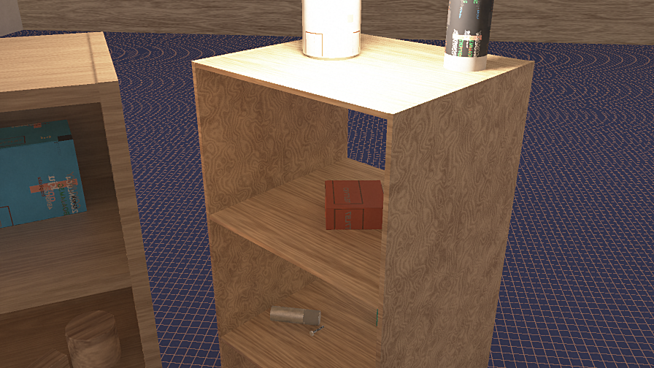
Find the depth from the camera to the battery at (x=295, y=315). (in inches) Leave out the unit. 31.7
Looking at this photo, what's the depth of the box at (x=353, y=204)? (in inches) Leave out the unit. 26.4
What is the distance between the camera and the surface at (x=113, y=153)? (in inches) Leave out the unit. 16.0
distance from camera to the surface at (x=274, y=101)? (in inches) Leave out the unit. 28.9
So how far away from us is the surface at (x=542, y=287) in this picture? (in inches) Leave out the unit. 48.5
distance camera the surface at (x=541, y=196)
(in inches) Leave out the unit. 64.6
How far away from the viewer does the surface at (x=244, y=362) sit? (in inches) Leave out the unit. 33.1
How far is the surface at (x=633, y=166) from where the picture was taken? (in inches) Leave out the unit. 72.3
